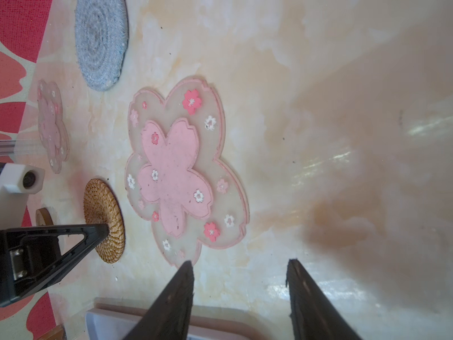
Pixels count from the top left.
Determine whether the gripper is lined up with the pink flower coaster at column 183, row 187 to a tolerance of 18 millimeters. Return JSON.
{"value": false}

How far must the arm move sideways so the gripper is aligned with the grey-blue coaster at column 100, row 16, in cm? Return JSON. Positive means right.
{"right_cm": -13.6}

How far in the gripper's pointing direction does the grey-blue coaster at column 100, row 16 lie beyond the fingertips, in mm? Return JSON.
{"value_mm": 169}

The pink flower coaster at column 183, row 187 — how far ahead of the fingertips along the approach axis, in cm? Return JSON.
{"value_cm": 7.2}

